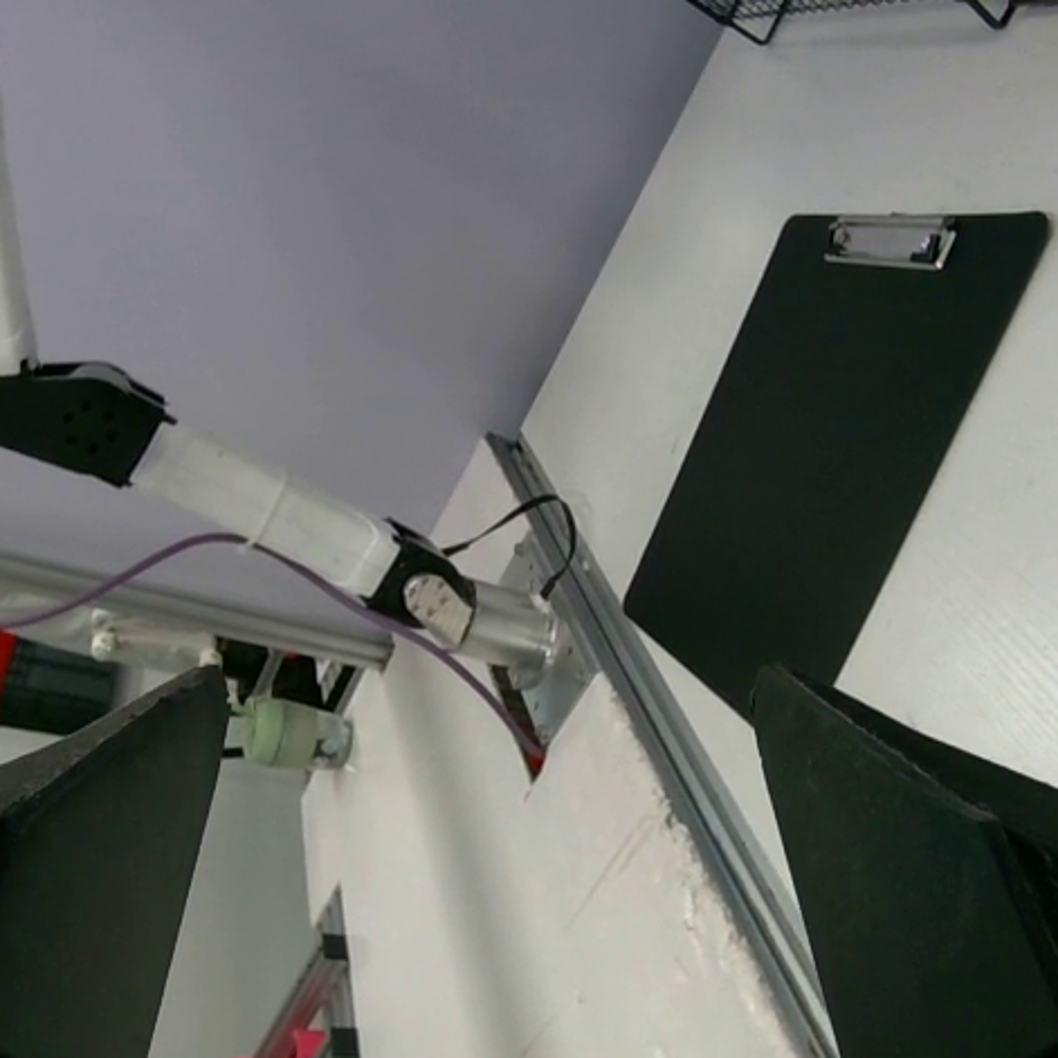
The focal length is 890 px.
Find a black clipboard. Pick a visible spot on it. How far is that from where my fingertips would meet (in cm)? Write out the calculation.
Where the fingertips would meet: pixel (487, 684), depth: about 14.9 cm
Black clipboard: pixel (825, 427), depth: about 53.1 cm
Ahead = object depth - fingertip depth = 53.1 - 14.9 = 38.2 cm
Right of the fingertips: about 19.9 cm
Down from the fingertips: about -9.4 cm
Distance = sqrt(ahead^2 + right^2 + down^2) = sqrt(38.2^2 + 19.9^2 + (-9.4)^2) = 44.1 cm
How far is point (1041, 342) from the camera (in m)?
0.419
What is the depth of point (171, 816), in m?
0.123
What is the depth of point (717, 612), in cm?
57.5
